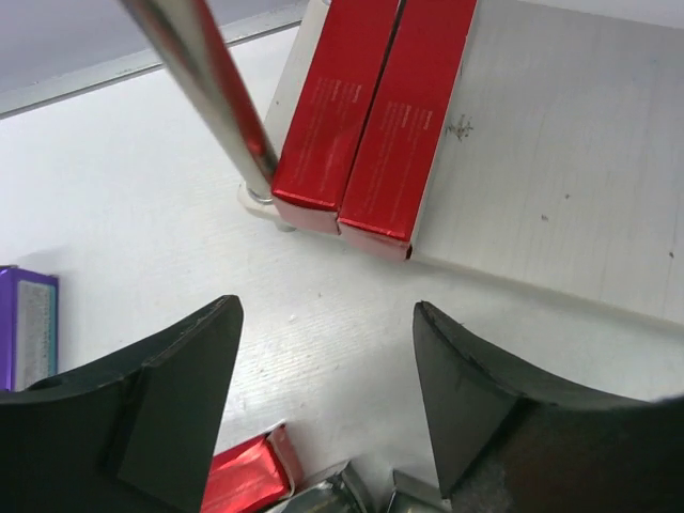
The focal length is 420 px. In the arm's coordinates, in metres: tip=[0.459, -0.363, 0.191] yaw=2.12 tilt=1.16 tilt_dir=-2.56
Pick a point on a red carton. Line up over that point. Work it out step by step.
Red carton: pixel (398, 150)
Going straight down, the gripper lands at: (348, 346)
Error right in the picture ≈ 0.031 m
Error up in the picture ≈ 0.093 m
Picture right, in the arm's axes = (cos(yaw), sin(yaw)) = (cos(2.12), sin(2.12)) = (-0.522, 0.853)
Picture up, in the arm's axes = (-sin(yaw), cos(yaw)) = (-0.853, -0.522)
Move = error right * picture right + error up * picture up = 0.031 * (-0.522, 0.853) + 0.093 * (-0.853, -0.522) = (-0.096, -0.022) m
New position = tip + move = (0.459, -0.363) + (-0.096, -0.022) = (0.363, -0.385) m
Distance to move = sqrt((-0.096)^2 + (-0.022)^2) = 0.098 m
Already lined up (within 0.02 m)? 0.098 >= 0.02, so no
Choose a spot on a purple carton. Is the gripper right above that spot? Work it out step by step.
Purple carton: pixel (27, 293)
Going straight down, the gripper lands at: (348, 346)
Error right in the picture ≈ -0.237 m
Error up in the picture ≈ 0.032 m
Picture right, in the arm's axes = (cos(yaw), sin(yaw)) = (cos(2.12), sin(2.12)) = (-0.522, 0.853)
Picture up, in the arm's axes = (-sin(yaw), cos(yaw)) = (-0.853, -0.522)
Move = error right * picture right + error up * picture up = -0.237 * (-0.522, 0.853) + 0.032 * (-0.853, -0.522) = (0.096, -0.219) m
New position = tip + move = (0.459, -0.363) + (0.096, -0.219) = (0.555, -0.582) m
Distance to move = sqrt(0.096^2 + (-0.219)^2) = 0.239 m
Lined up (within 0.02 m)? 0.239 >= 0.02, so no
